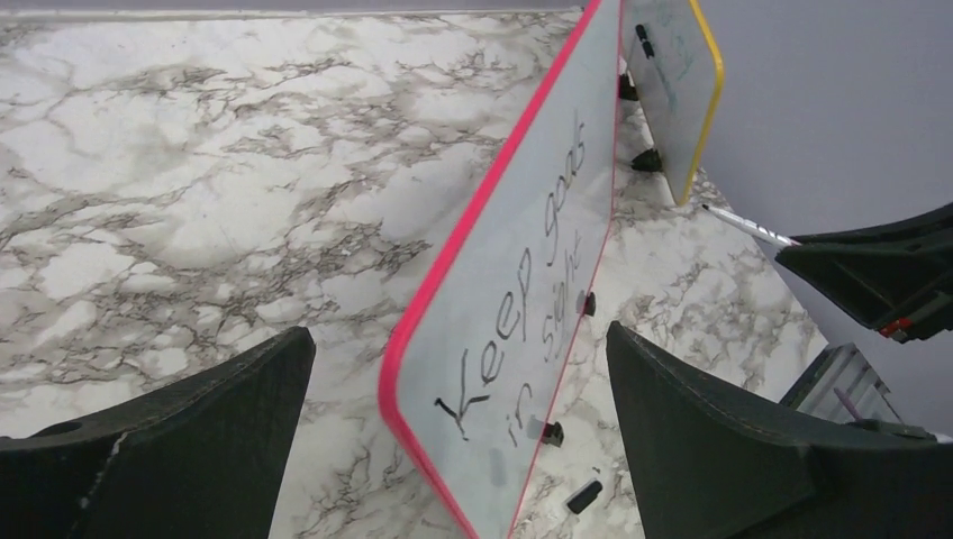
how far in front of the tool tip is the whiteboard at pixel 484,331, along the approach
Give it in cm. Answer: 6.1
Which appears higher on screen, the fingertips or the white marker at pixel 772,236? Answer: the white marker at pixel 772,236
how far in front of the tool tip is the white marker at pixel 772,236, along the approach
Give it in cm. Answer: 18.5
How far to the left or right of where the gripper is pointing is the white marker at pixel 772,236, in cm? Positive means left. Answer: -23.9
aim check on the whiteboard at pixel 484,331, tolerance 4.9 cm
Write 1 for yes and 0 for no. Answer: 0
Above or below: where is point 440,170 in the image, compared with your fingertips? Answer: above
